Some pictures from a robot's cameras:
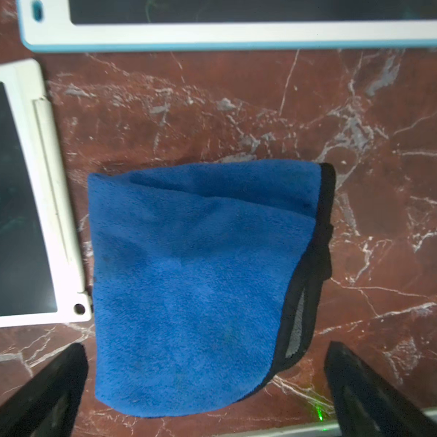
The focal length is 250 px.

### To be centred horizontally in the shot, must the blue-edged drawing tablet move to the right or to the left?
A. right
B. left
A. right

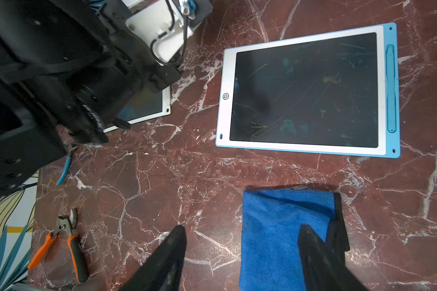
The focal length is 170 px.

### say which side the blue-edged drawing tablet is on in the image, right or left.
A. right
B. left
A. right

